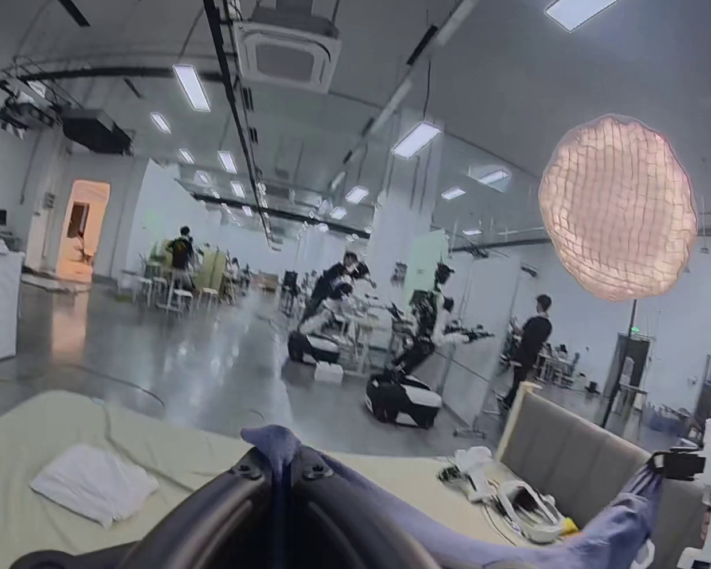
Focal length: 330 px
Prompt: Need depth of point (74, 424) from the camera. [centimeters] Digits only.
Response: 69.3

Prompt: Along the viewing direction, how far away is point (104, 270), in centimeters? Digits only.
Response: 557.1

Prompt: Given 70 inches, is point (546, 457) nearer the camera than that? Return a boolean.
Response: True

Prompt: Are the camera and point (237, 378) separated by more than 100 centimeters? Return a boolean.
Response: True

